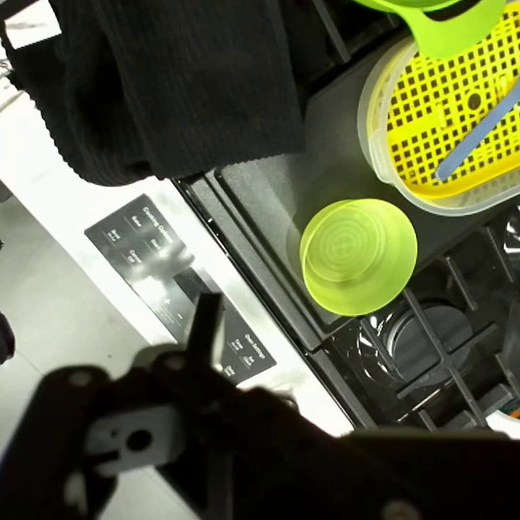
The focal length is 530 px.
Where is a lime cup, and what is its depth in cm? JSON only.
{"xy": [358, 253], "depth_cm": 55.3}
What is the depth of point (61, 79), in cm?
41.0
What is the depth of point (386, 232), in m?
0.54
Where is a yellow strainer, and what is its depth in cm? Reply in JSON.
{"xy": [416, 124], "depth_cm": 50.1}
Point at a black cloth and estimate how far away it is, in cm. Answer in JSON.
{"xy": [185, 87], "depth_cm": 37.2}
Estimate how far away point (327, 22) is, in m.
0.47
